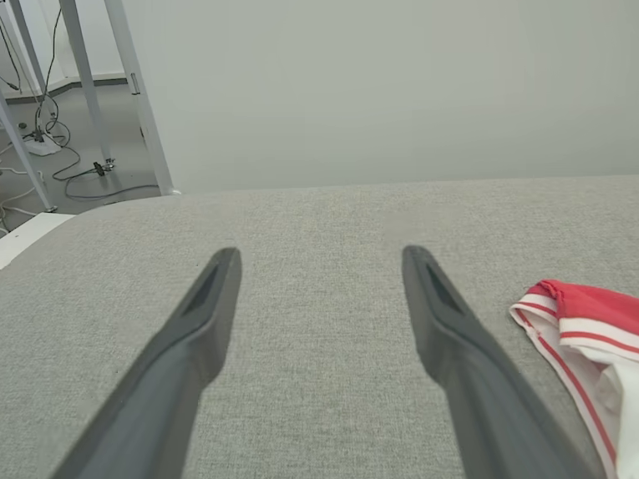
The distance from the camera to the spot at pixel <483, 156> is 66.0 cm.
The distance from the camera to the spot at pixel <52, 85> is 255.3 cm.
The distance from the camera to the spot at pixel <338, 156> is 68.6 cm.
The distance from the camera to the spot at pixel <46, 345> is 27.9 cm.
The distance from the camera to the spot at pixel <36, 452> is 21.4 cm.
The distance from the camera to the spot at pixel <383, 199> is 42.0 cm.
